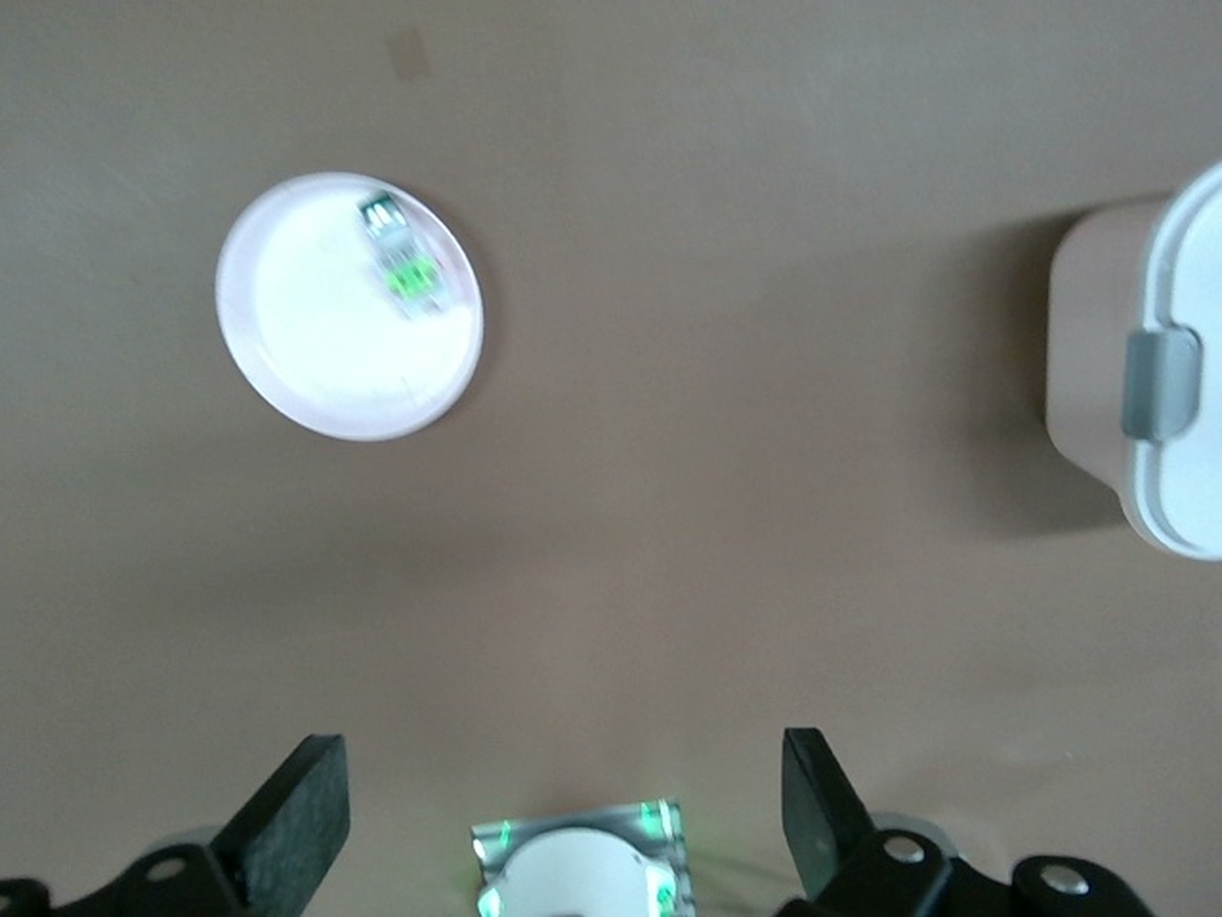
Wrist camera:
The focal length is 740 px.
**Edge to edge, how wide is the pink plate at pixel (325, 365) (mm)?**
190

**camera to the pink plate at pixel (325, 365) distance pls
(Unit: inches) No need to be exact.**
22

